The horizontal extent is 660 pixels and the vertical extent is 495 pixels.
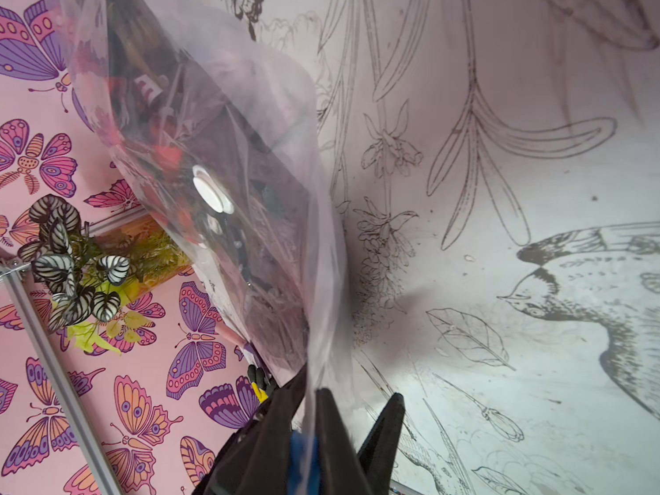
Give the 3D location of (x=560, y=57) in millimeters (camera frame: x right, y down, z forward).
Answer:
(73, -57, 102)

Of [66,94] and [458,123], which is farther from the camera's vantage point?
[66,94]

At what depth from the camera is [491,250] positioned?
149 millimetres

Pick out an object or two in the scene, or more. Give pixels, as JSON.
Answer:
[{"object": "vacuum bag", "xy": [252, 115]}, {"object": "blue slider clip", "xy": [303, 459]}, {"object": "valve disc", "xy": [213, 190]}]

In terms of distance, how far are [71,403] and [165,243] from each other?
1.490 ft

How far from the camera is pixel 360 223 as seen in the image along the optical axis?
0.685ft

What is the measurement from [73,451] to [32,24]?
0.823 metres

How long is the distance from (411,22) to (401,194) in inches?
2.98

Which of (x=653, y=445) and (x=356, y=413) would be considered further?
(x=356, y=413)

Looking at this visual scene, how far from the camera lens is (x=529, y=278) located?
14.3cm

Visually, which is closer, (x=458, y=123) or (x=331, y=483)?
(x=331, y=483)

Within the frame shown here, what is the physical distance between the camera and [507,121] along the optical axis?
0.395 feet

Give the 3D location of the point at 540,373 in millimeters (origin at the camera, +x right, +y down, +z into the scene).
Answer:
(104, 59, 161)

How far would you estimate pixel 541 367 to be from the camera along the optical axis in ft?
0.522

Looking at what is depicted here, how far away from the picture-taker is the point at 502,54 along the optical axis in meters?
0.112

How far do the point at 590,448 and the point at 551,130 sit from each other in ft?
0.483

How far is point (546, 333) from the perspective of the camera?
14.9 cm

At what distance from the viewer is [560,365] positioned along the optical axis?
0.152 meters
